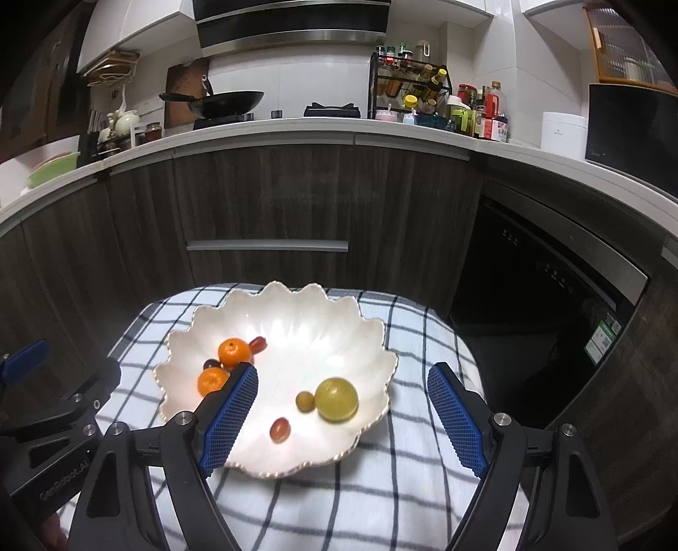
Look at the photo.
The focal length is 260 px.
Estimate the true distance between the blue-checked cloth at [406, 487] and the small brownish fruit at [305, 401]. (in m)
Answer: roughly 0.15 metres
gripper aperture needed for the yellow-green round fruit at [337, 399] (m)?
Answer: roughly 0.05 metres
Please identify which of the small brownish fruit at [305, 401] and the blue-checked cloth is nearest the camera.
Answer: the blue-checked cloth
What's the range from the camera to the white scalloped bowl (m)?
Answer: roughly 0.39 metres
